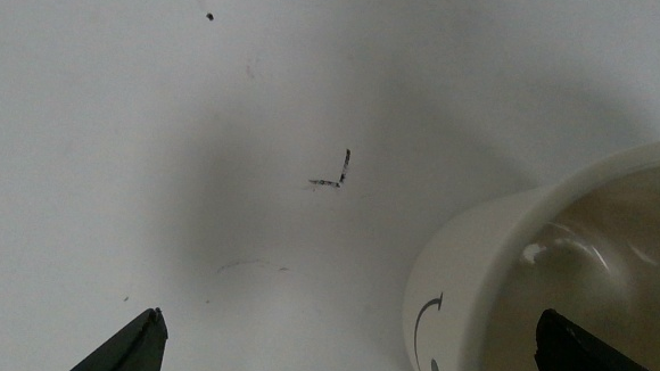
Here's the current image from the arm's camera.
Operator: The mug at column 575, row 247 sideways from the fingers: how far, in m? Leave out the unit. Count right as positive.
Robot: 0.087
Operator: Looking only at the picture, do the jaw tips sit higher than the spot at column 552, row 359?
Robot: yes
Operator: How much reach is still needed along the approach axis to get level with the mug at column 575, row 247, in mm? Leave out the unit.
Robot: 54
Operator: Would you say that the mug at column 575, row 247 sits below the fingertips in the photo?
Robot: no
